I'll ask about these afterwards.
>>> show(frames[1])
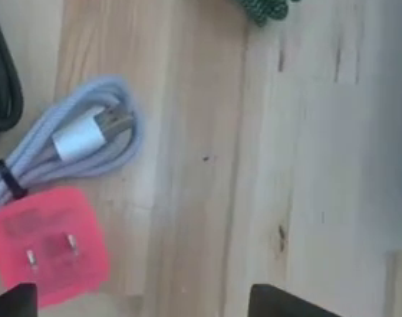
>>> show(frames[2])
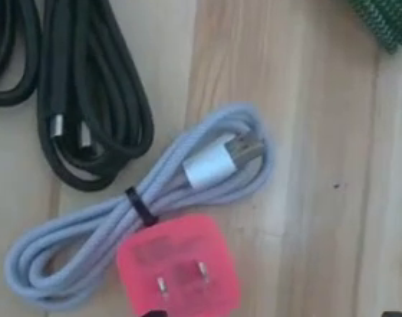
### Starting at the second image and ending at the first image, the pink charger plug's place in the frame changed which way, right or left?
Left.

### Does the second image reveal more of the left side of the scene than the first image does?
Yes.

